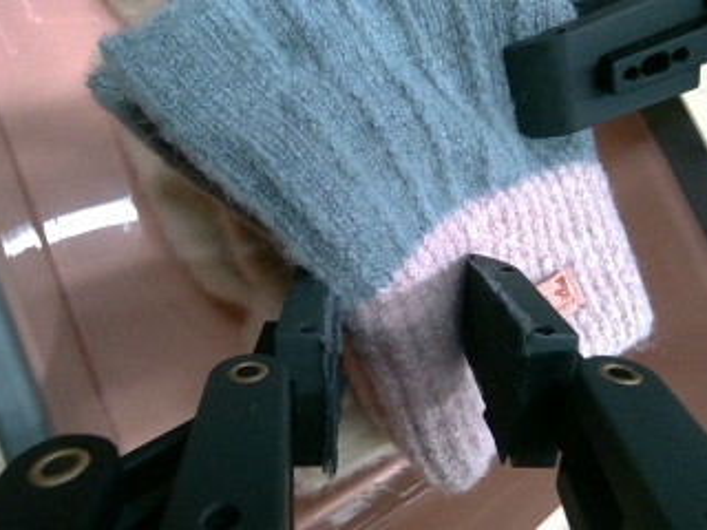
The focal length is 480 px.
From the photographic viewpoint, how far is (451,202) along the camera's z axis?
94 millimetres

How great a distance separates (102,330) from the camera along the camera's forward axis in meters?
0.146

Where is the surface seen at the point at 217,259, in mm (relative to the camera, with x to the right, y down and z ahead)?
(-47, -2, 165)

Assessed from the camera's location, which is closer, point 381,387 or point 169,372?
point 381,387

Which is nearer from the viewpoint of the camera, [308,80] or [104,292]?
[308,80]

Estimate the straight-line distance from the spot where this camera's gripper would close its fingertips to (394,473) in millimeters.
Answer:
89

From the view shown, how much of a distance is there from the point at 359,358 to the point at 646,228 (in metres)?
0.137

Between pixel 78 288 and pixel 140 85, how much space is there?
90 mm

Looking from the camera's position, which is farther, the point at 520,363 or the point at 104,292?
the point at 104,292

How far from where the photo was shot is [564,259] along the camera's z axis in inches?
4.11

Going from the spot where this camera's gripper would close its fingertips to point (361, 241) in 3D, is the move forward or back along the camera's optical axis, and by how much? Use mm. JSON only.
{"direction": "back", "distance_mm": 28}

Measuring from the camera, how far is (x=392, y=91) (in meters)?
0.091

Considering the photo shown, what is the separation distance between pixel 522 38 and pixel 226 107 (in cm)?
6.4

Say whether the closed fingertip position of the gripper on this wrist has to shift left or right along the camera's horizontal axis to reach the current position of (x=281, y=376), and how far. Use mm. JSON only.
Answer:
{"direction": "left", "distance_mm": 22}

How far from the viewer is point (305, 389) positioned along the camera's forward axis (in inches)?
2.87

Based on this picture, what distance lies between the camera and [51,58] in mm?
160

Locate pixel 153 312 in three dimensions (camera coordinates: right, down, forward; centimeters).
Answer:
(-6.3, 1.5, 15.3)

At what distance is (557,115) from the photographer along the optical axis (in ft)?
0.369

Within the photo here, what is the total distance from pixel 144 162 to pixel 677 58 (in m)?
0.155

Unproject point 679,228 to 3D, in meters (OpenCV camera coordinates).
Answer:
(0.113, -0.013, 0.163)

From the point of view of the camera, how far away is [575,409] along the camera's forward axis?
0.066 meters

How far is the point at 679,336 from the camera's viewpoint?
17.1cm

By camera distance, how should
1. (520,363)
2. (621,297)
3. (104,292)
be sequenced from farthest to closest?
1. (104,292)
2. (621,297)
3. (520,363)

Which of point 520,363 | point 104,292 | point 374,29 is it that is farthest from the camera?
point 104,292

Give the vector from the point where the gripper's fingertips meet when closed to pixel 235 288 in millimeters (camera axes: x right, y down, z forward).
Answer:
(-52, 1, 52)

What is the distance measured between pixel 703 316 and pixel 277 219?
0.160 metres

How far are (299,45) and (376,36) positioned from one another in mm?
16
